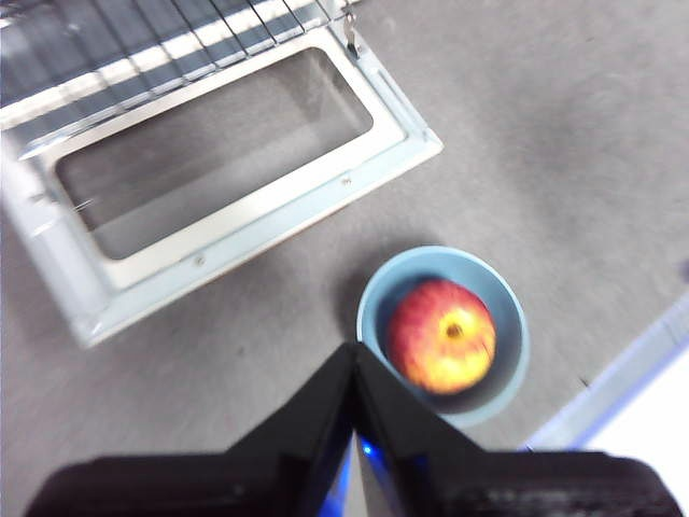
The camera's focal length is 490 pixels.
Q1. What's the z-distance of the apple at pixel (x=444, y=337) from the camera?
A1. around 12.9 inches

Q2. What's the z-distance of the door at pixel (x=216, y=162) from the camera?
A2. around 15.8 inches

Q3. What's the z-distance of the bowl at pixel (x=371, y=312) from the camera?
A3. around 13.6 inches

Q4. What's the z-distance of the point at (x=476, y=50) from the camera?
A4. around 18.6 inches

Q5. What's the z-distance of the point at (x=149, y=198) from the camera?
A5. around 15.1 inches

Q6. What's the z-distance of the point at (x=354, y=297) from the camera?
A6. around 15.2 inches

